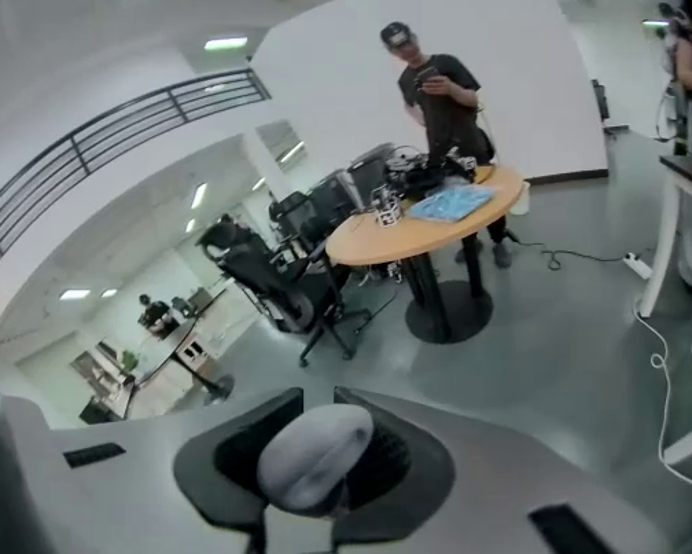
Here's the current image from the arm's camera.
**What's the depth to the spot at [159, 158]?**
I'd estimate 195.7 cm.

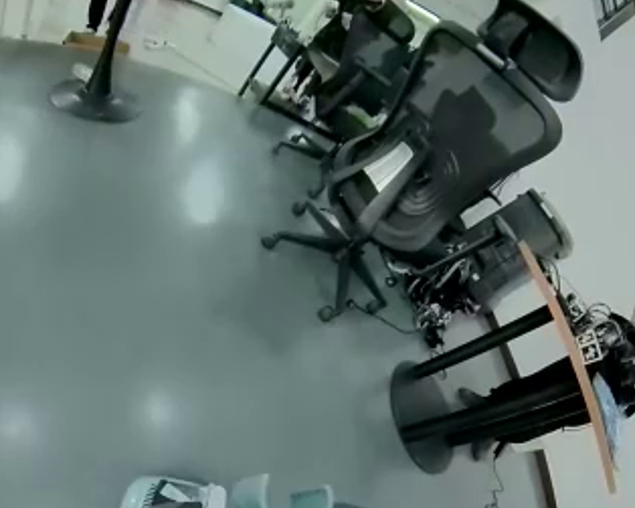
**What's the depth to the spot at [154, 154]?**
I'd estimate 129.3 cm.

